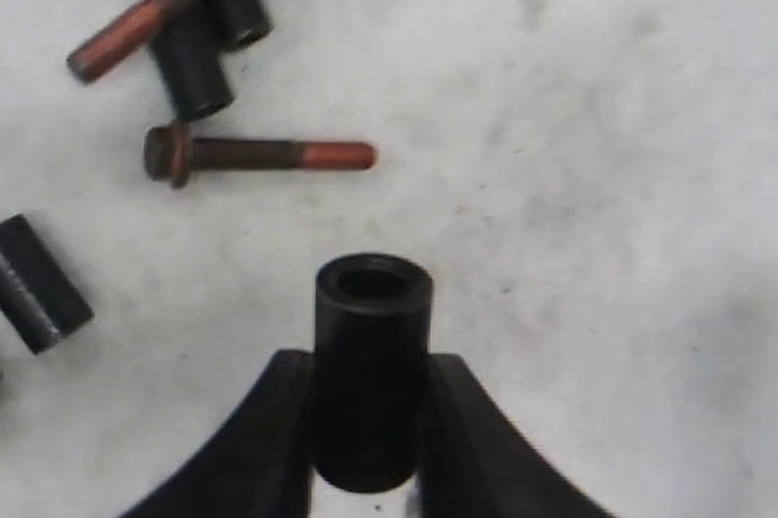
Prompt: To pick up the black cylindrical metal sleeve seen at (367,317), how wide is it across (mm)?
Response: Approximately 16 millimeters

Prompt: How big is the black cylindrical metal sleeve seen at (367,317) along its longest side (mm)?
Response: Approximately 37 millimeters

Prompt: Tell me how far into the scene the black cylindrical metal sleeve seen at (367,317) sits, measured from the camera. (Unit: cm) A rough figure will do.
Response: Approximately 10 centimeters

